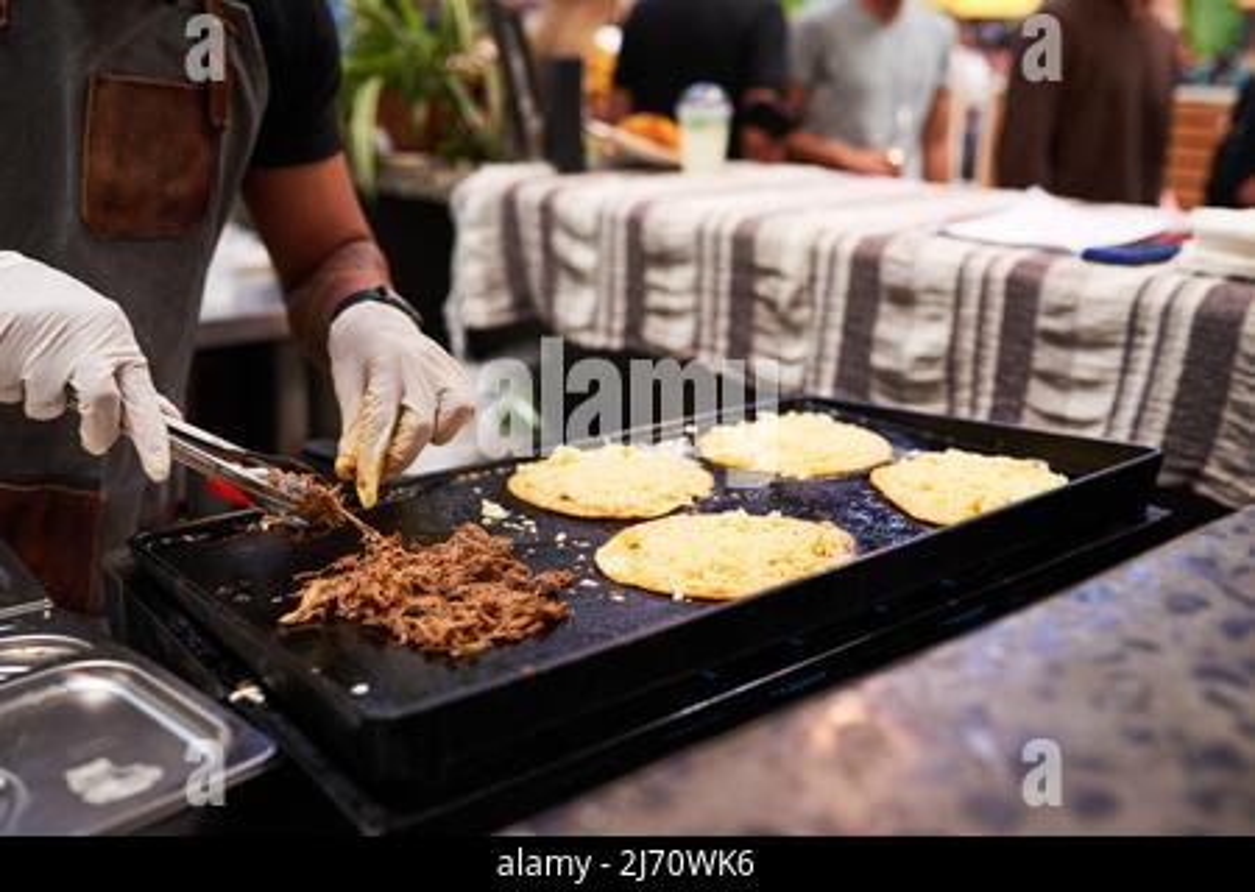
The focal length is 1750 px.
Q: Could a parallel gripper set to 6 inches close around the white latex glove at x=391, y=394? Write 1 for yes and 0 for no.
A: 1
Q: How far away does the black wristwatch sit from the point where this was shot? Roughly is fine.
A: 57 inches
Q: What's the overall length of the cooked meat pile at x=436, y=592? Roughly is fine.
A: 7 inches
